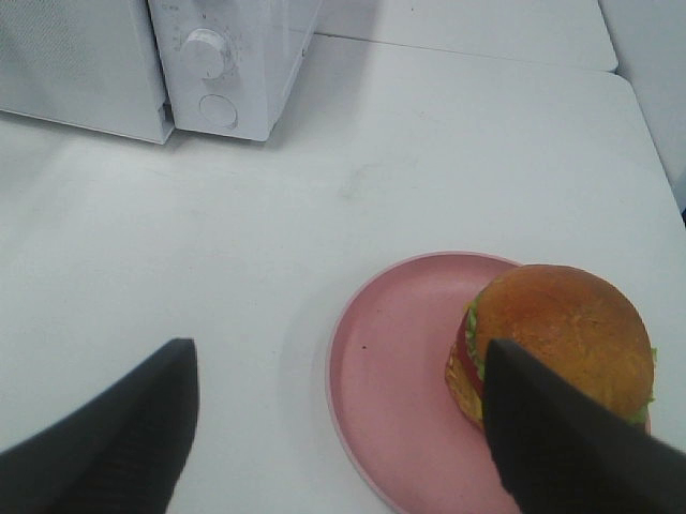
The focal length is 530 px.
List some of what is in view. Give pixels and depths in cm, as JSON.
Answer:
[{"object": "pink plate", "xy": [397, 353], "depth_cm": 38.9}, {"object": "microwave", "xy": [214, 63], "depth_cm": 44.7}, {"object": "burger", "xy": [557, 337], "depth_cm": 30.3}]

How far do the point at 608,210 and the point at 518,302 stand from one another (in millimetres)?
248

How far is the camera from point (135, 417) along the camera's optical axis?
84mm

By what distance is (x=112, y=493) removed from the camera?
0.075 m

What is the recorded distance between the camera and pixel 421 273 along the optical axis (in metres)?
0.423

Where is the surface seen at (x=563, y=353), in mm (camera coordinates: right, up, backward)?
(122, -65, -299)

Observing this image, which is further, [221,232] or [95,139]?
[95,139]

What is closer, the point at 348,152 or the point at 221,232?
the point at 221,232

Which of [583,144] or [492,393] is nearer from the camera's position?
[492,393]

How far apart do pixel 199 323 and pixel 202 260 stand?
0.061 metres

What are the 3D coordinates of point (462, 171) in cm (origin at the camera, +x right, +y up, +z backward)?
(11.9, 6.5, -53.6)

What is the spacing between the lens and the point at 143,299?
1.366ft

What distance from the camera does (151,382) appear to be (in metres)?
0.093

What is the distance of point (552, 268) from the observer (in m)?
0.337

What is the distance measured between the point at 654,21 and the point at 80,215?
0.643 meters

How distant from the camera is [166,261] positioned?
442mm

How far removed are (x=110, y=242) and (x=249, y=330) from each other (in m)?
0.149

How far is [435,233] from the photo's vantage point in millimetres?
478
